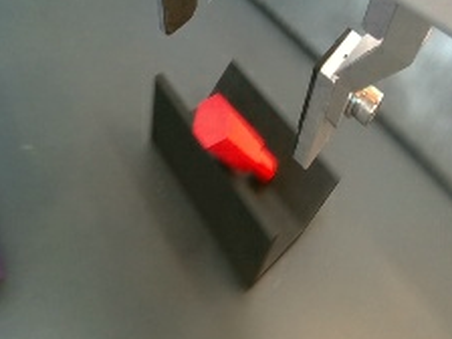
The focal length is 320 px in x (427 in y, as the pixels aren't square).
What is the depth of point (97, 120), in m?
0.259
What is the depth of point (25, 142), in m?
0.231
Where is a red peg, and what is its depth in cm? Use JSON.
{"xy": [218, 128], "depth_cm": 16.5}
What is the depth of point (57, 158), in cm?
23.0
